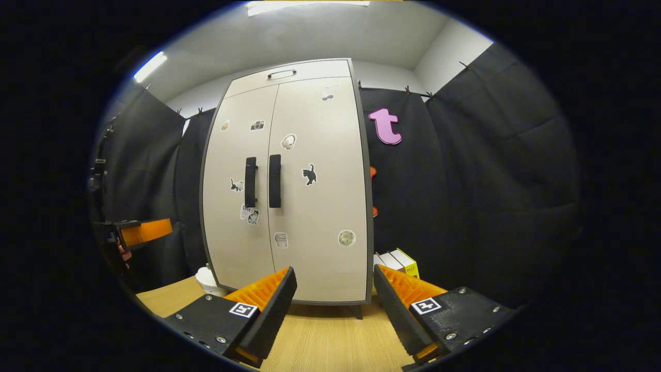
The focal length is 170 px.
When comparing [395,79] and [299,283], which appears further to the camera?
[395,79]

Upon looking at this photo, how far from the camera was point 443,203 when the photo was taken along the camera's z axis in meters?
0.86

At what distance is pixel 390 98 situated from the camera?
989mm

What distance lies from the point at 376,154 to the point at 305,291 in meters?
0.88

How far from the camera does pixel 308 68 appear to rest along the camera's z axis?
1.517ft

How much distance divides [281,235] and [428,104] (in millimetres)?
1373

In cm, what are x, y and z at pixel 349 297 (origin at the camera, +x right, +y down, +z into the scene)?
(5.5, 36.2, 39.2)

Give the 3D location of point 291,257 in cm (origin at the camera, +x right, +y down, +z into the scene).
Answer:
(-10.9, 20.8, 41.1)

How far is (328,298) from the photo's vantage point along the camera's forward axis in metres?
0.40

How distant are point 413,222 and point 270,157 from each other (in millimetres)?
872

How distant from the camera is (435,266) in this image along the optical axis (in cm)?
82.2

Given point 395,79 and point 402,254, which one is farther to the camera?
point 395,79

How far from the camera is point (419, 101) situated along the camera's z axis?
0.95 metres

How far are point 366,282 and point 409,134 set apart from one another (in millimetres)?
989

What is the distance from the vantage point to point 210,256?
42.6cm

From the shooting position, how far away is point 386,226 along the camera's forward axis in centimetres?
90.8

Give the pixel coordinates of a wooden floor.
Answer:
[320, 336]

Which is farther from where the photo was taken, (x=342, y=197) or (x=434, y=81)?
(x=434, y=81)
